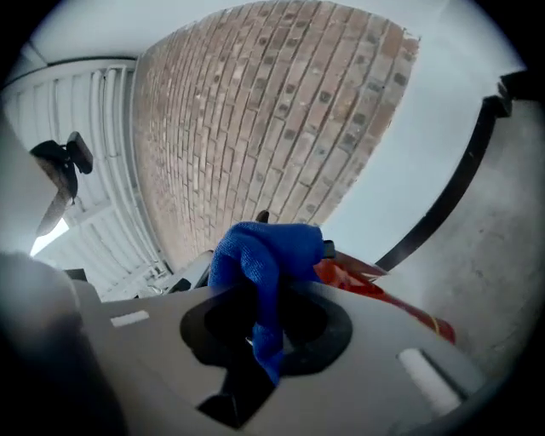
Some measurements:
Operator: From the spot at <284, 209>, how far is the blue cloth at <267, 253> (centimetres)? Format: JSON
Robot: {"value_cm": 43.7}
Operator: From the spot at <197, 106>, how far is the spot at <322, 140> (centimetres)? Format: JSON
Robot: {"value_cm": 60.5}
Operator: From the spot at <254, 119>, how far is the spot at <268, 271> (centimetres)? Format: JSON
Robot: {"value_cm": 50.2}
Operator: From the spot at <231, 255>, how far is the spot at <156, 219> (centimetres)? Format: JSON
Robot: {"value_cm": 203.9}
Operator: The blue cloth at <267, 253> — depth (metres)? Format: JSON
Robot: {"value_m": 0.096}
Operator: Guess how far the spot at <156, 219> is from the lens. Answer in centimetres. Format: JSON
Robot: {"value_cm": 142.2}
